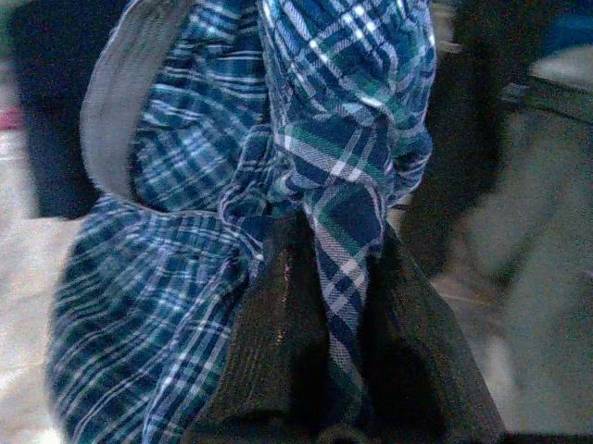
Estimate the camera's range to the point at 358,95.
(1) 10 inches
(2) 5 inches
(3) 1 inch
(4) 3 inches
Answer:
4
For the log: distance between the point at 182,154 and the point at 305,154?
(1) 4 inches
(2) 2 inches
Answer:
1
Is the point at 188,155 more remote from the camera than the point at 305,154?
(1) Yes
(2) No
Answer:
1
Which is closer to where the photo was taken from, the point at 182,154 or the point at 362,82?
(1) the point at 362,82
(2) the point at 182,154
Answer:
1
Let me know the depth of the point at 250,110.
(1) 11 inches
(2) 5 inches
Answer:
2
How far from the camera would you say the point at 171,13 is?
(1) 5 inches
(2) 11 inches
Answer:
1
